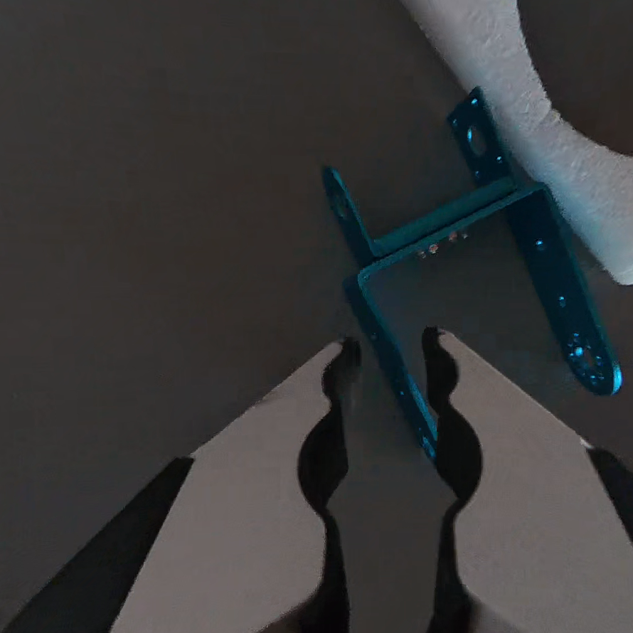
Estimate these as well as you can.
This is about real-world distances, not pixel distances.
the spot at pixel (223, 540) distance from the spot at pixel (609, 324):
5.7 inches
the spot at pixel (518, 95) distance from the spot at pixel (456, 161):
0.9 inches
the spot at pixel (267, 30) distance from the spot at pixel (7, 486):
5.3 inches
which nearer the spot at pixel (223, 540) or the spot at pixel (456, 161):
The spot at pixel (223, 540)
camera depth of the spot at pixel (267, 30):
6.4 inches
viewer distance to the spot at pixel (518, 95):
6.2 inches
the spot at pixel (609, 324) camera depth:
6.8 inches
